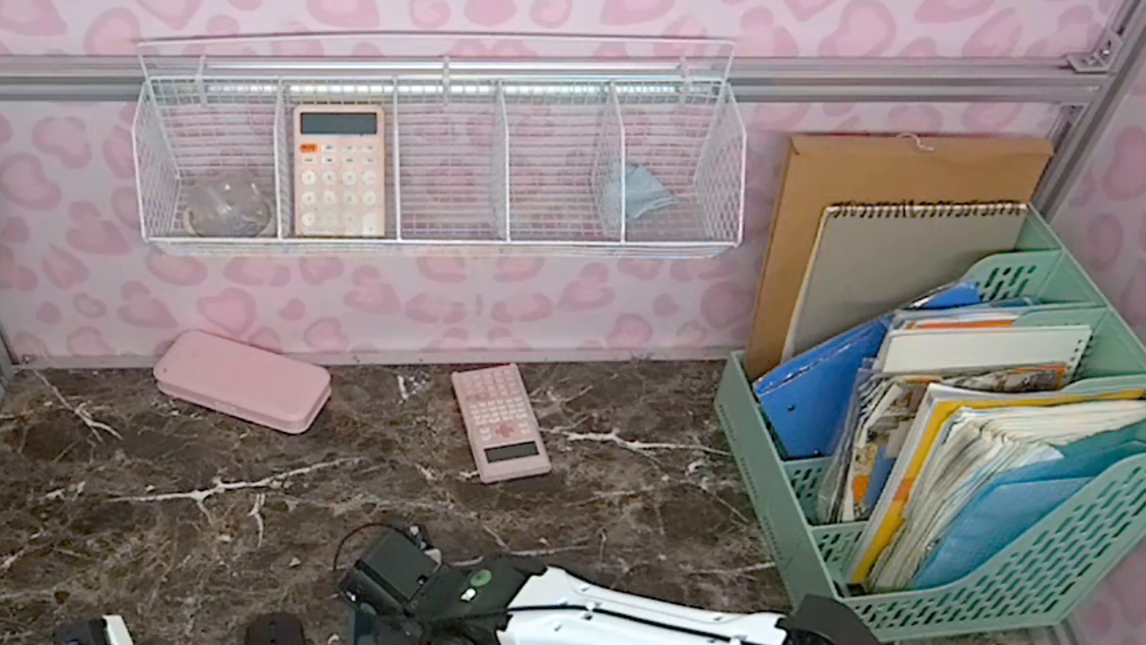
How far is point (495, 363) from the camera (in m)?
1.224
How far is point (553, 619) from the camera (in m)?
0.625
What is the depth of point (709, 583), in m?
1.028
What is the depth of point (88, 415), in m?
1.181
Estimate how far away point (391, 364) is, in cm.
124.0
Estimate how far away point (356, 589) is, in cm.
74.3
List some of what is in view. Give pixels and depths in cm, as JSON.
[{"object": "black mouse", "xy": [276, 644], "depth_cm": 95.7}, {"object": "blue folder", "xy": [800, 404], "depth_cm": 102.1}, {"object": "pink pencil case", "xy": [216, 372], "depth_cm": 120.0}]
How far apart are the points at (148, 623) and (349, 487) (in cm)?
25.8
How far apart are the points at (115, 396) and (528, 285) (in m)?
0.514
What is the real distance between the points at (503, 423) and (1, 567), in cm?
56.4
